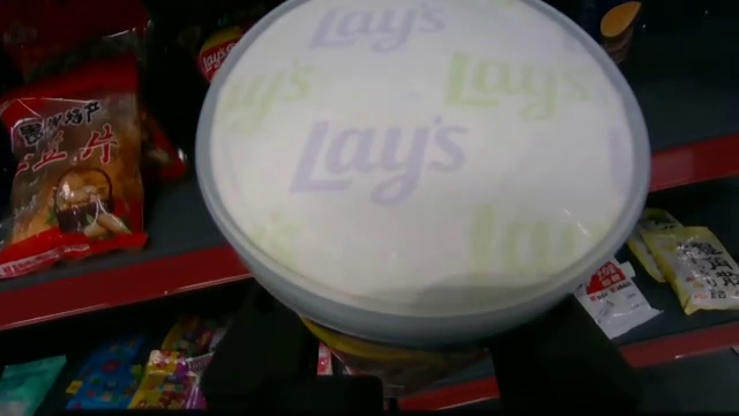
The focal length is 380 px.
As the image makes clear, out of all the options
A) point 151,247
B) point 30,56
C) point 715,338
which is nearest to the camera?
point 151,247

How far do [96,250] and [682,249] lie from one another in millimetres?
978

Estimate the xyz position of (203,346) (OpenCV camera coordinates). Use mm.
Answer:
(-337, 267, 763)

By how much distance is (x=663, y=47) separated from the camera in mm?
544

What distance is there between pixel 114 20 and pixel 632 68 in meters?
0.712

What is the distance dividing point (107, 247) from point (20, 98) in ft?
0.796

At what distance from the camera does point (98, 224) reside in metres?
0.405

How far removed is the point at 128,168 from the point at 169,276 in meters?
0.153

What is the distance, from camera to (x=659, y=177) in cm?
37.7

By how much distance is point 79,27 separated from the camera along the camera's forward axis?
51.0 cm

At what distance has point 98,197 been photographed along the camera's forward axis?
41.2 cm

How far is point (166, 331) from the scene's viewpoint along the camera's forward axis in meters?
0.811

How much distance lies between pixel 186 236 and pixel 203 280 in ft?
0.171

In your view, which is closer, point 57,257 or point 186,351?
point 57,257

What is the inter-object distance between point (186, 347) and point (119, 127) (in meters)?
0.495

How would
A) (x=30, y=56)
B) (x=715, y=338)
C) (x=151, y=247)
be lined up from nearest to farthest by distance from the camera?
(x=151, y=247) → (x=30, y=56) → (x=715, y=338)

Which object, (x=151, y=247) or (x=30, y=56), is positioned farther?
(x=30, y=56)

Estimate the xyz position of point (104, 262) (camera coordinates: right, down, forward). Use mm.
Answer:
(-282, 51, 398)

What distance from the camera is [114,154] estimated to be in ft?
1.433

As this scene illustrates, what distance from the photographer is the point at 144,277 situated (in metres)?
0.391

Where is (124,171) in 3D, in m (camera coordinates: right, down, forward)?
(-0.287, -0.050, 0.438)

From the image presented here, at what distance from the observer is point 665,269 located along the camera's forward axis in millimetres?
715

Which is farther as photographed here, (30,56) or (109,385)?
(109,385)
